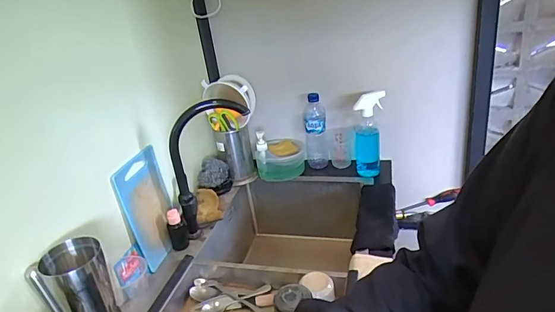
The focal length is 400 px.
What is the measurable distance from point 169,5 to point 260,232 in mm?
760

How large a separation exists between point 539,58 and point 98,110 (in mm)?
1869

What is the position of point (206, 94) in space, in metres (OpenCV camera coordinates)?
(-0.201, -0.176, 1.130)

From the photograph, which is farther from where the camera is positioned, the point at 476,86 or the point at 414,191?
the point at 414,191

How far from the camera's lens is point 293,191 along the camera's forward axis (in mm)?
1207

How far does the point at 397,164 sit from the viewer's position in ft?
4.093

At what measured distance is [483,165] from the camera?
34.3 centimetres

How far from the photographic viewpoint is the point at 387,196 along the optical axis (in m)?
1.061

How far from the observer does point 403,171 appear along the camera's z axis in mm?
1260

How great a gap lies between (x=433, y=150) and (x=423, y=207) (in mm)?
191

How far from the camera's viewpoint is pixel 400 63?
3.928 feet

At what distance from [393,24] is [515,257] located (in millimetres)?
1032

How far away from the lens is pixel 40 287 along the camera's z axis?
0.593m

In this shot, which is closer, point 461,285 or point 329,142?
point 461,285

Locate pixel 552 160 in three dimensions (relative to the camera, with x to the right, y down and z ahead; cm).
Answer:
(16.9, 0.3, 24.6)

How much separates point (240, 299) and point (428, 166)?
0.793 meters

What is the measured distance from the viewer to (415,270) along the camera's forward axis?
1.279 feet

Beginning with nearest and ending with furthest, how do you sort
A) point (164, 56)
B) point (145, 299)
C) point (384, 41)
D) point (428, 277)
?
point (428, 277), point (145, 299), point (164, 56), point (384, 41)

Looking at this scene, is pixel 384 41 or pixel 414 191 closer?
pixel 384 41

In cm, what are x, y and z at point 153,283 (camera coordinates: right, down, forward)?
(-26.2, 27.0, 84.5)

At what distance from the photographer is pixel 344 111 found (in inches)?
47.84

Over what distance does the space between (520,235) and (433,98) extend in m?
1.083

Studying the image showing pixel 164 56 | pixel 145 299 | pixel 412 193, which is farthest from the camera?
pixel 412 193
